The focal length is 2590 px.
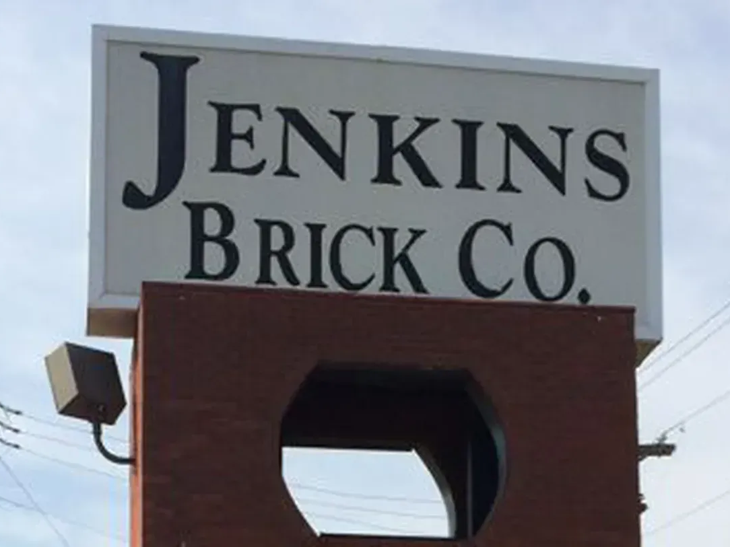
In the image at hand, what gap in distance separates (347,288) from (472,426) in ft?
7.14

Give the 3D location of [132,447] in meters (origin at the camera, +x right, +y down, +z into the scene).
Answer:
(-1.68, 1.26, 18.68)

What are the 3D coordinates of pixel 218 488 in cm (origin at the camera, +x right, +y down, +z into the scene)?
(-101, 148, 1788)

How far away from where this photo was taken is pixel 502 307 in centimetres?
1872

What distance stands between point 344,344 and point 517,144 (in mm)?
2249

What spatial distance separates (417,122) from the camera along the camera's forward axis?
19.4 metres

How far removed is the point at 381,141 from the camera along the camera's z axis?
63.2 ft

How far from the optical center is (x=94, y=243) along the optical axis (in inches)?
735

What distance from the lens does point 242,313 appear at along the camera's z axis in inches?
720

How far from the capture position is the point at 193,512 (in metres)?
17.8

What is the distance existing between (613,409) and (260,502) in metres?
2.70

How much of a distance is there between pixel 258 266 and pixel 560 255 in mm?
2310

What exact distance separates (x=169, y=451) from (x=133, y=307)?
49.3 inches

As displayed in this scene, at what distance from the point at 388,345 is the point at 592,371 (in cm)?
153

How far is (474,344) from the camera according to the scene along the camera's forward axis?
733 inches

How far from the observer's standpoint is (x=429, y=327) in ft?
60.8

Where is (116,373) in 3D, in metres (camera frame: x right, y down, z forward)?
(-1.82, 0.73, 18.94)

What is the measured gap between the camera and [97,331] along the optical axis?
19.1m
